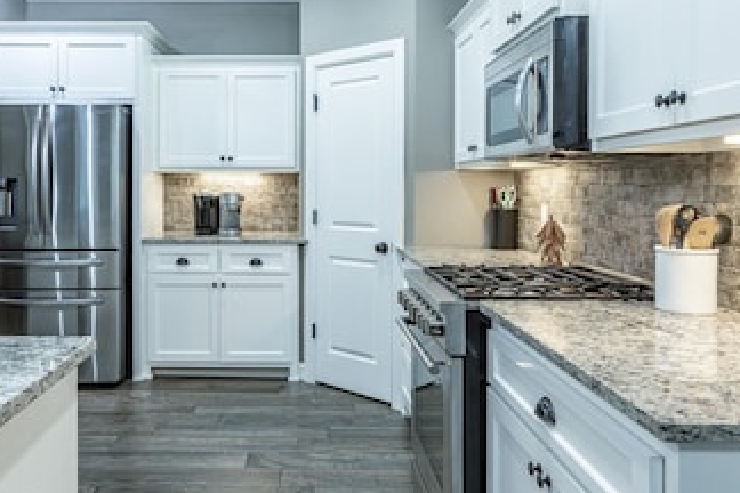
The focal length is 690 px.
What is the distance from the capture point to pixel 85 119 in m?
4.07

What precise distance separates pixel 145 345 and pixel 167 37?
2257mm

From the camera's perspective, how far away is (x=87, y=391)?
412cm

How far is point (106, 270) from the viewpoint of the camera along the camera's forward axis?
13.6ft

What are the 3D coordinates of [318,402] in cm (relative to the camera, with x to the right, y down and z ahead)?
(-31, 88, 402)

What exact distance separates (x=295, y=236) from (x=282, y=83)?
40.6 inches

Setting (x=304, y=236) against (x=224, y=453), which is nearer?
(x=224, y=453)

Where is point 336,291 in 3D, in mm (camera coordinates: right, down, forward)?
(-218, 262, 4243)

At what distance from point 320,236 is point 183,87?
1396mm

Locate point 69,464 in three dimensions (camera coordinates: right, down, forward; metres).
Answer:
(-0.60, 0.43, 1.36)

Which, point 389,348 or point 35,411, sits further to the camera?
point 389,348

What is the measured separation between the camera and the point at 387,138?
393 cm

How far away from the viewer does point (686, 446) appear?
3.56 ft

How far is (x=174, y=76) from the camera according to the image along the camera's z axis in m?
4.49

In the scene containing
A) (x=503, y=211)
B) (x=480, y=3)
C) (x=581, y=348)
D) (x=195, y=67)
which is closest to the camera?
(x=581, y=348)

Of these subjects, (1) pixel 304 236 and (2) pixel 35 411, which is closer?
(2) pixel 35 411

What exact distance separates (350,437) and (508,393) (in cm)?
176

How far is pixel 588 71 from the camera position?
2.09 m

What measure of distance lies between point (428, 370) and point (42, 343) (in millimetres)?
1314

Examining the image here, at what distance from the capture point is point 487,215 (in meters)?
3.93

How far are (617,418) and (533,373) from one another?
44 cm

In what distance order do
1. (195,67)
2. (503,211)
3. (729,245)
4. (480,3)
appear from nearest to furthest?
1. (729,245)
2. (480,3)
3. (503,211)
4. (195,67)

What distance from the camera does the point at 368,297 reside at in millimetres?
4061
